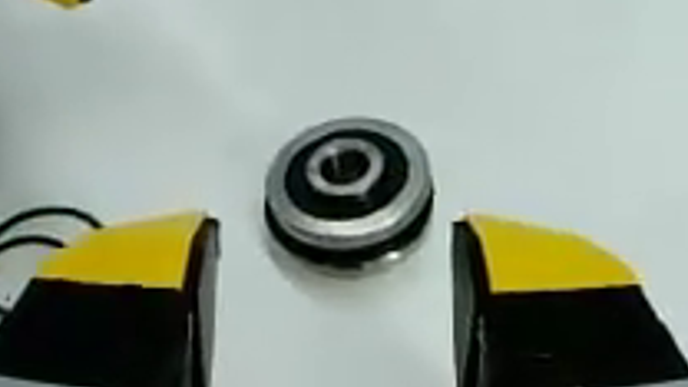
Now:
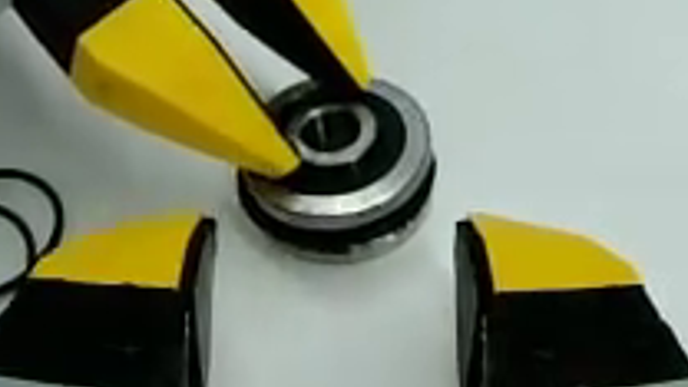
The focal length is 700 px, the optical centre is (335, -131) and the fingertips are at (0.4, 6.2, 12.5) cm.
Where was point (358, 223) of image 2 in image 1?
[365, 243]
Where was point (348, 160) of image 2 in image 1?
[358, 191]
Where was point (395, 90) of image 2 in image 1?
[400, 131]
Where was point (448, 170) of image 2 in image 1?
[445, 190]
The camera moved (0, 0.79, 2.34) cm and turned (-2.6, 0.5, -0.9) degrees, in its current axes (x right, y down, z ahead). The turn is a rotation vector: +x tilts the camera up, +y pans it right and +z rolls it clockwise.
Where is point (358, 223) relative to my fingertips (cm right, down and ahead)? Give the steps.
Match in image 1: (365, 243)
Lens distortion: too large to triangulate
Depth by eye ≈ 12.5 cm
Right of the camera ≈ 0.5 cm
Down from the camera ≈ 6.9 cm
Offset = (right, down, depth) - fingertips = (0.5, 6.9, 12.5) - (0.4, 6.2, 12.5) = (0.1, 0.7, 0.0) cm
If I closed now, would that point be between the fingertips? yes
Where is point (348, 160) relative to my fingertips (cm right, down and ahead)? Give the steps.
Match in image 1: (358, 191)
Lens distortion: too large to triangulate
Depth by eye ≈ 13.3 cm
Right of the camera ≈ 0.3 cm
Down from the camera ≈ 5.9 cm
Offset = (right, down, depth) - fingertips = (0.3, 5.9, 13.3) - (0.4, 6.2, 12.5) = (-0.1, -0.3, 0.8) cm
If I closed now, would that point be between the fingertips? maybe
